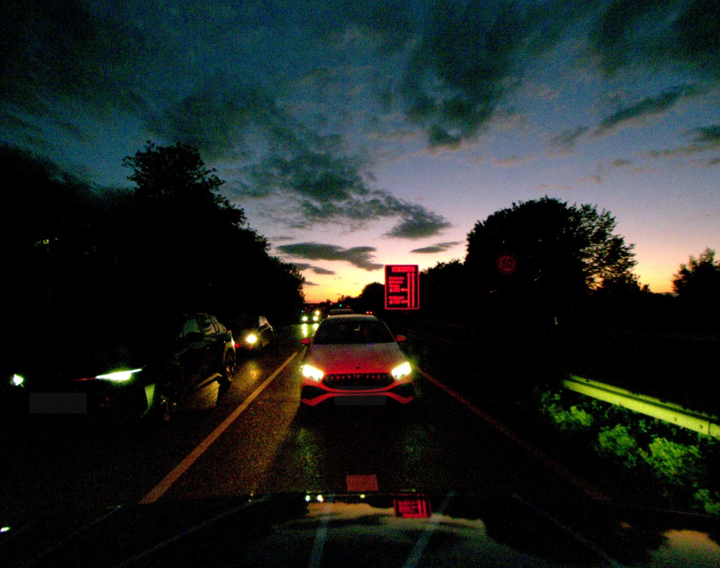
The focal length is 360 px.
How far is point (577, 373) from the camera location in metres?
5.08

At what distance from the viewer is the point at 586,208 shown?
31701 mm

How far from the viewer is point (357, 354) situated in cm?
589

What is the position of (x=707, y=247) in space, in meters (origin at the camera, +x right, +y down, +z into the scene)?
(28.20, -2.90, 31.90)

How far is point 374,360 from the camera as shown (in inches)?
220

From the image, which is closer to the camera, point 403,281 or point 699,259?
point 403,281

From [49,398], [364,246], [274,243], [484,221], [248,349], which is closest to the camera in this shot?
[49,398]

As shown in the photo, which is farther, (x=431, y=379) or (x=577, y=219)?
(x=577, y=219)

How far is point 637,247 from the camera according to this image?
3016 cm

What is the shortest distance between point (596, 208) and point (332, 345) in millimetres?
32328

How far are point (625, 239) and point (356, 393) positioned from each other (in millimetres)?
35526

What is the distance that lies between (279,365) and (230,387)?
3.37 metres

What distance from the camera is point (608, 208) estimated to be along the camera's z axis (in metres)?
31.0

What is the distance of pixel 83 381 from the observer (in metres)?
3.91

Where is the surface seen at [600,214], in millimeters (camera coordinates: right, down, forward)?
(19774, -5671, 31881)

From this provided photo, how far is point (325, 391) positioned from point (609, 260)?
31221 mm

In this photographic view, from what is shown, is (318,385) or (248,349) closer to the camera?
(318,385)

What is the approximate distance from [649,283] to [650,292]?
374cm

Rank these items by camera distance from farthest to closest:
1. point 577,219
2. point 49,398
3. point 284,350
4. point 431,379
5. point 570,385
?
point 577,219 → point 284,350 → point 431,379 → point 570,385 → point 49,398

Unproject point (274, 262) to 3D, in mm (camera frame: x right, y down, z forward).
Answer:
(-15335, -3872, 62137)

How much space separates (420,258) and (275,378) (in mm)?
19610

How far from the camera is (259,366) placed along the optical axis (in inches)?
418

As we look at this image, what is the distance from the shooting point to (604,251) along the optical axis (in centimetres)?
3112
